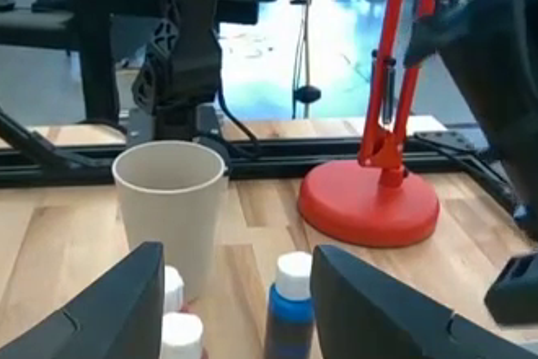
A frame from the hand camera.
Tell me: which way should the gripper move sideways to avoid the blue-filled white-capped bottle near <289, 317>, left or right? Left
Is the white cap near <180, 327> placed to the left of the hand? Yes
Gripper should close in on the white cap near <180, 327>. Down or up in the image? Down
